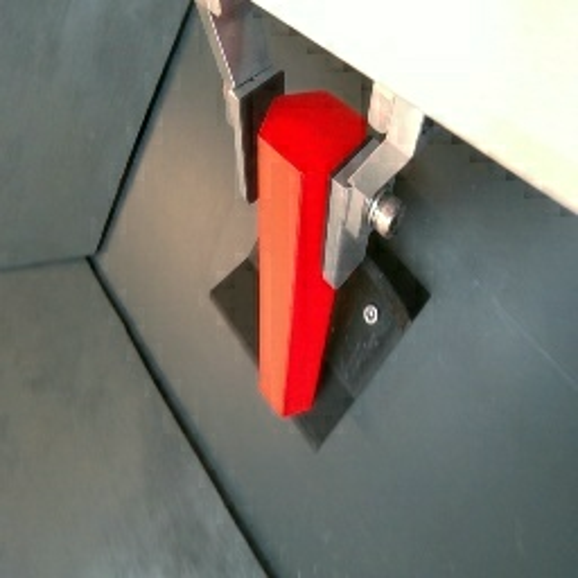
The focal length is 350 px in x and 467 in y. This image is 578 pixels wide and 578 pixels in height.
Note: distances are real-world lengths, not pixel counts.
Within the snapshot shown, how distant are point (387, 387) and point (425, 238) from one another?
3.27 inches

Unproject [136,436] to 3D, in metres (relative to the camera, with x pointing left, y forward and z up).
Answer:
(0.141, 0.338, -0.107)

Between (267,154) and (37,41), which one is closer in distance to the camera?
(267,154)

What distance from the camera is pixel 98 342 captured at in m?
0.369

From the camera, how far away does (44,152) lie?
1.116 feet

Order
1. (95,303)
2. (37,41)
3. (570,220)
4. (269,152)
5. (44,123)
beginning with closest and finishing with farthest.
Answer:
(269,152) → (570,220) → (37,41) → (44,123) → (95,303)

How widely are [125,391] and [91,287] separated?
10.3 centimetres

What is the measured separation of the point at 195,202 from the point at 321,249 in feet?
0.701

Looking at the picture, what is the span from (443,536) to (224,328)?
207mm

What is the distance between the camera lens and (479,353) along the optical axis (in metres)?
0.222

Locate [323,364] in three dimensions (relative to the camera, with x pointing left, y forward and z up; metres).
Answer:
(-0.031, 0.264, -0.043)

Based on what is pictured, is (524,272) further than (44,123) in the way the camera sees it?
No

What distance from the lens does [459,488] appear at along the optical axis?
234 millimetres

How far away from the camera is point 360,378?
0.254 meters

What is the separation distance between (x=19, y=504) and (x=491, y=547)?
0.383 metres

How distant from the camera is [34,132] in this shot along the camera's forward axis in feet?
1.087

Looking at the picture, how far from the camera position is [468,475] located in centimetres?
23.1

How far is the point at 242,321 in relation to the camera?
269 mm

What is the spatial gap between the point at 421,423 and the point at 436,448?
0.016 meters

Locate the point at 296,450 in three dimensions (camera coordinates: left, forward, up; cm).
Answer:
(-1.2, 29.2, -10.1)

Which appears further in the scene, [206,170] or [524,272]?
[206,170]

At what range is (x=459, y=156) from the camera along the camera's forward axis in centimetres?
21.9

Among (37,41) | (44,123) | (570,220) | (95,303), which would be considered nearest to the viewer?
(570,220)
